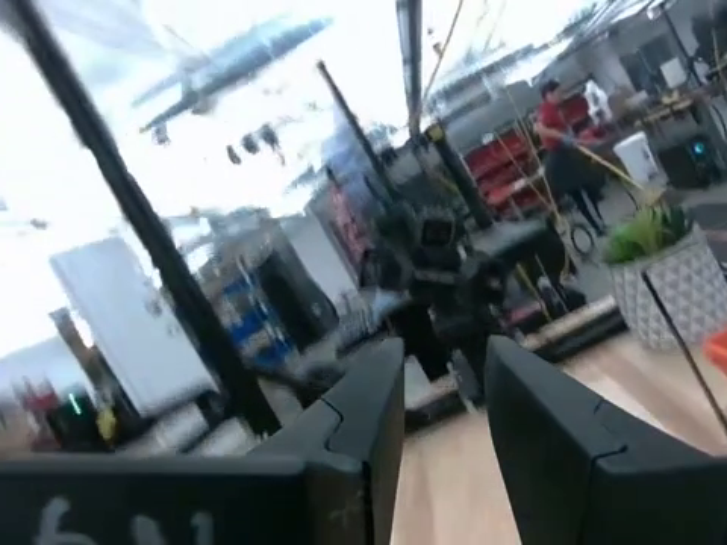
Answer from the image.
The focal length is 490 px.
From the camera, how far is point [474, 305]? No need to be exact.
61 centimetres or so.
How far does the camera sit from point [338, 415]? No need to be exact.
Around 7 centimetres.
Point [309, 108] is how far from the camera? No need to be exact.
Close to 396 centimetres.
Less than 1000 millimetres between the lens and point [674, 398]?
yes
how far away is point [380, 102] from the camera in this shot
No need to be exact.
The camera is 399 centimetres from point [380, 102].
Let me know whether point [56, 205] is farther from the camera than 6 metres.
no
